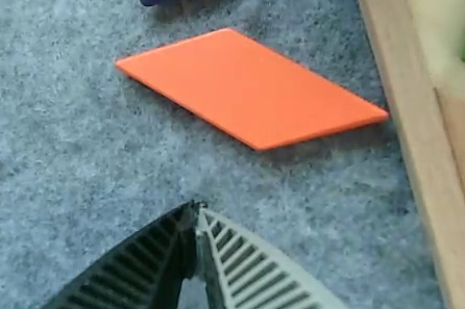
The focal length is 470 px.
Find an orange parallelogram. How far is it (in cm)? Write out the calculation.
Position in the image: (222, 75)
Edge pixels: (228, 133), (273, 51)
Span in the image = √((273 − 228)² + (133 − 51)²) = 94 px
Real span ≈ 2.5 cm
Depth = focal length × real span ÷ span in the image = 470 × 2.5 ÷ 94 = 12.5 cm
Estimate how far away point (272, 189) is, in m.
0.131
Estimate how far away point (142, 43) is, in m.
0.139
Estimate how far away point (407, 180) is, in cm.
12.5
